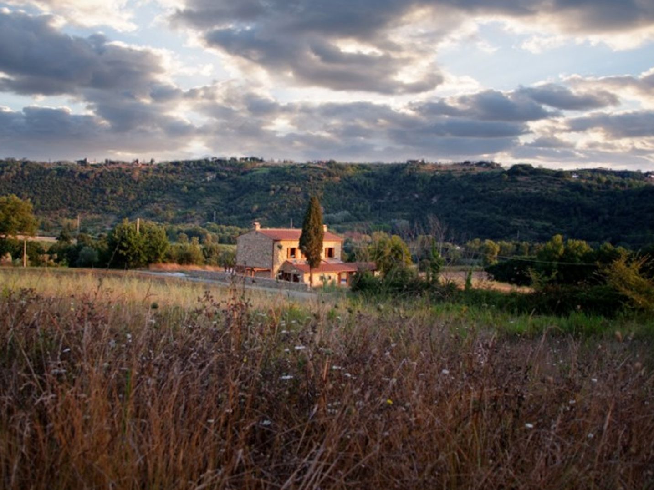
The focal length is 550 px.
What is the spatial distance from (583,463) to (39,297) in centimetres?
439

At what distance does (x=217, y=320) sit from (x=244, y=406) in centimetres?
177

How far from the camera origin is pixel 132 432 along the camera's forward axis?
2369 mm

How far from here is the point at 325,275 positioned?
41844 millimetres

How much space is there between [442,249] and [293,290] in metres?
4.28

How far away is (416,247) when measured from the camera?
1485cm

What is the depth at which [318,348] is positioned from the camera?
389 cm

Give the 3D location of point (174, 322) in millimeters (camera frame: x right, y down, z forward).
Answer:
(-1358, 692, 4796)

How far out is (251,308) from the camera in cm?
665

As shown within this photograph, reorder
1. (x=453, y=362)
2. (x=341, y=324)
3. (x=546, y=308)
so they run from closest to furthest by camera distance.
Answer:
1. (x=453, y=362)
2. (x=341, y=324)
3. (x=546, y=308)

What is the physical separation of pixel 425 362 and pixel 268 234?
152 feet

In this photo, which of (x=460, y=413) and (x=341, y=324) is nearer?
(x=460, y=413)

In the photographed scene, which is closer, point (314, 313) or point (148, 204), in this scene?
point (314, 313)

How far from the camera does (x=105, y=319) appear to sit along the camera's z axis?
4.47m

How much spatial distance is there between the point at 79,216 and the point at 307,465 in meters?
55.5

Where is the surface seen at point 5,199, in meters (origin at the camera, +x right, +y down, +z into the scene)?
(-20.26, -2.87, 33.48)

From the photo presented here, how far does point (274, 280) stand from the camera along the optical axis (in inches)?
712

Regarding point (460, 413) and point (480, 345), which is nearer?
point (460, 413)

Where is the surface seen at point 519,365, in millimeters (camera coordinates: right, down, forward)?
(1399, 881, 4075)

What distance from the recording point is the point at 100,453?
86.8 inches

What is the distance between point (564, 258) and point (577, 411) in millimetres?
37061

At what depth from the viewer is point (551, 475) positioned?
8.70ft

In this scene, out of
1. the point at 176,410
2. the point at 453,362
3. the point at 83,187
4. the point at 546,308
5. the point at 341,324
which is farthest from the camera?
the point at 83,187
